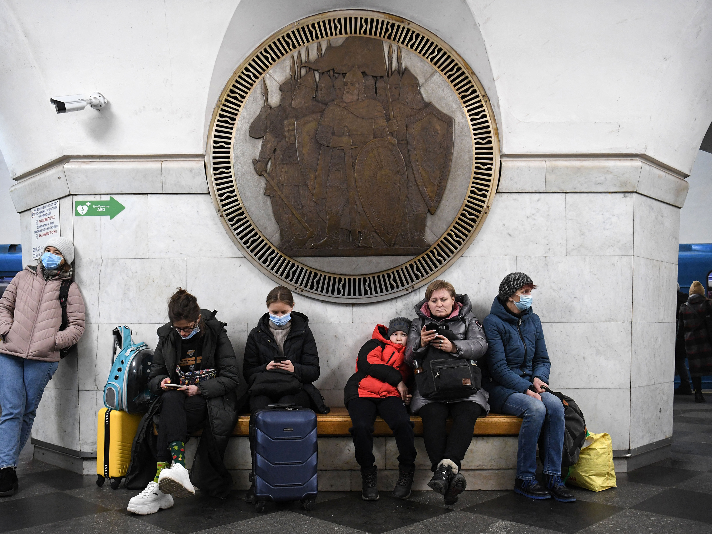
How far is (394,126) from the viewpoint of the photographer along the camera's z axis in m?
4.51

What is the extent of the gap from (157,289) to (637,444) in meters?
4.07

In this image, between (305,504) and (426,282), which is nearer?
(305,504)

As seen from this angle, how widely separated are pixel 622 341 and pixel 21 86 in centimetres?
535

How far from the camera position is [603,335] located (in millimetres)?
4548

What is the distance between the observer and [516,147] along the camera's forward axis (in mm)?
4556

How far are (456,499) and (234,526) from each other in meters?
1.35

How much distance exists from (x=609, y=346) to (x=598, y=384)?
0.32 m

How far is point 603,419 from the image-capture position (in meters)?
4.51

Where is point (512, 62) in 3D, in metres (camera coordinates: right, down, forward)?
(1.24, -1.62, 4.49)

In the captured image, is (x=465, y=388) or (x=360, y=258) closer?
(x=465, y=388)

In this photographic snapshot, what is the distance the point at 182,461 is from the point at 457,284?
2.45m

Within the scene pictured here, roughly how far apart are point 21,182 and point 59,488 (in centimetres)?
275

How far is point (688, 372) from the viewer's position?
8914 millimetres

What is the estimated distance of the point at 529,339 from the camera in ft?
13.8

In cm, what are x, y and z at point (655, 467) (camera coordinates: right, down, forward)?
(241, 161, 457)

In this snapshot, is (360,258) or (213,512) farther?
(360,258)

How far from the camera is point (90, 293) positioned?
4635mm

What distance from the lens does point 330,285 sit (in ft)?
15.1

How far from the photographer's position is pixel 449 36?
15.1ft

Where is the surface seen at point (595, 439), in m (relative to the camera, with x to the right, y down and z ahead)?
(1.69, 1.22, 4.01)
